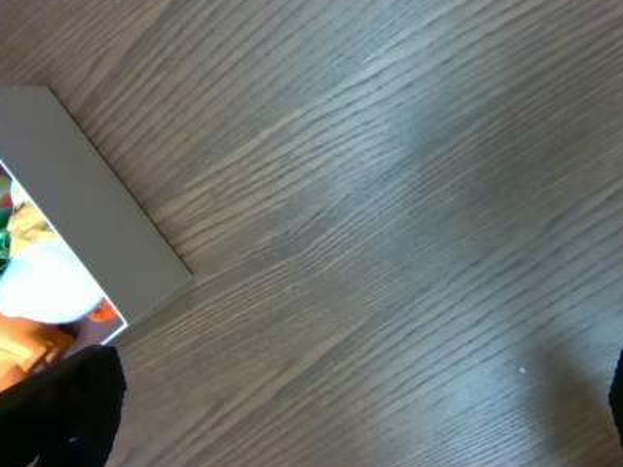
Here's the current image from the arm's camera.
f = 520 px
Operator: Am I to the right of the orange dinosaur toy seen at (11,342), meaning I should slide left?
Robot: yes
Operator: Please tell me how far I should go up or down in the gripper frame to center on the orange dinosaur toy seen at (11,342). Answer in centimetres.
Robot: The gripper should go 19.7 cm down.
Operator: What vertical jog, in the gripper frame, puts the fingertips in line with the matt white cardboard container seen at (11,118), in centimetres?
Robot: It's 3.2 cm down.
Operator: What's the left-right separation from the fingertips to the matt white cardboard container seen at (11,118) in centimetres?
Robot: It's 24.0 cm to the left.
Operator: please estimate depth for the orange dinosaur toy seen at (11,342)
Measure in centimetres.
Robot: About 38.7 cm.
